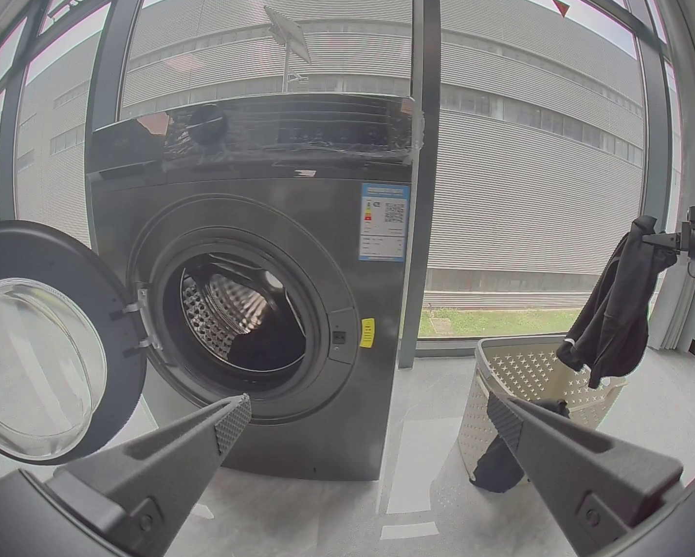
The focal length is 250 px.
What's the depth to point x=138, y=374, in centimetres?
Looks like 39.7 centimetres.
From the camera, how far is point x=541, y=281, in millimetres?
I'd estimate 1056 millimetres.
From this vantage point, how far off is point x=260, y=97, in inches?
Point x=260, y=97 sits about 11.8 inches away.
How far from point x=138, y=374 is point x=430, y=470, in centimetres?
About 75.0 centimetres apart.
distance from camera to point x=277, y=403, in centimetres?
That's 46.9 centimetres.
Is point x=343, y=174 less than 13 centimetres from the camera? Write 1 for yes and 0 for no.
0
